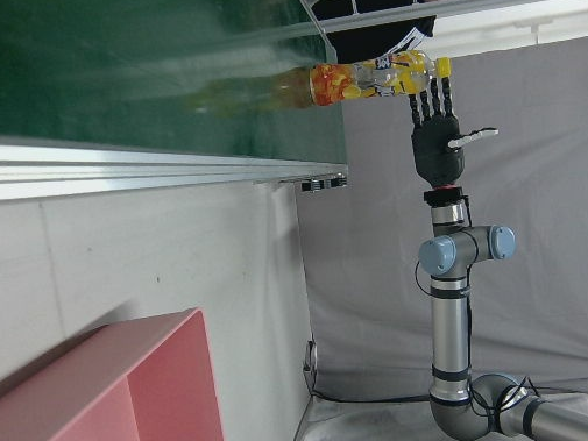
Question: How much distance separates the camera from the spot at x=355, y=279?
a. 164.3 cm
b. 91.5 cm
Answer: a

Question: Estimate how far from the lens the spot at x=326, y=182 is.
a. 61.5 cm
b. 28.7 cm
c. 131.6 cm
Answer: c

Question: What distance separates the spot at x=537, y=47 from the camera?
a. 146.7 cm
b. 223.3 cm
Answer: a

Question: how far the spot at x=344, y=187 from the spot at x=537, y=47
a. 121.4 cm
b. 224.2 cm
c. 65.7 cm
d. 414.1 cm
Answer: c

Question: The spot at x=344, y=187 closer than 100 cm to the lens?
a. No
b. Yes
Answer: a

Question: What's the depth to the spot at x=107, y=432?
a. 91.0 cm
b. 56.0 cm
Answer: b

